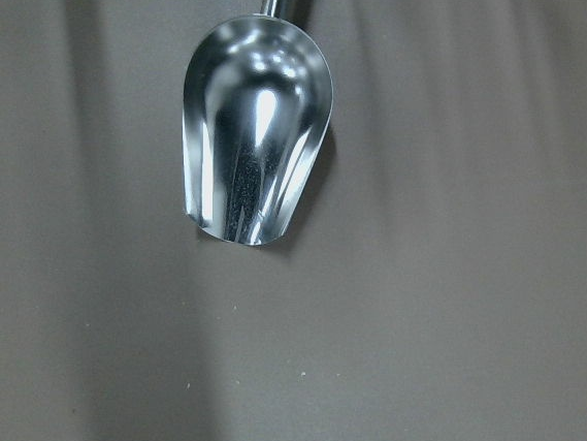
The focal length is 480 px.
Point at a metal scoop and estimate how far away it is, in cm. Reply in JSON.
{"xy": [258, 91], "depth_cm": 31.8}
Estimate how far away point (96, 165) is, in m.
0.337
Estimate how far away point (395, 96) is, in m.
0.356
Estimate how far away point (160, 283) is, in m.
0.337
